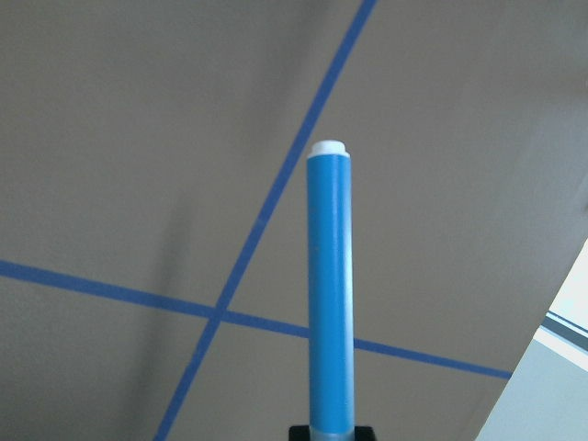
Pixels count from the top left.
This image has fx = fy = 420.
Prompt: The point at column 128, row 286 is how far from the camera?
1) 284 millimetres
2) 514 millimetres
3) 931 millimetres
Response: 1

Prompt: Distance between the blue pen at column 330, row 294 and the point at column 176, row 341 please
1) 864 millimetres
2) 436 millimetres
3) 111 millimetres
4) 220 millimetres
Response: 4

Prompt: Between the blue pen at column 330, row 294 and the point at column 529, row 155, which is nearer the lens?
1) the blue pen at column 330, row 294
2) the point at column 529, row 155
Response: 1

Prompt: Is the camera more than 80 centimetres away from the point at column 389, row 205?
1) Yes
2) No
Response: 2

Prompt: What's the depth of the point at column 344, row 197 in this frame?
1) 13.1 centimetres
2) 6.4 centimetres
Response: 1

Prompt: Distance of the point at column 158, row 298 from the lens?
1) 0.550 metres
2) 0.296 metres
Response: 2

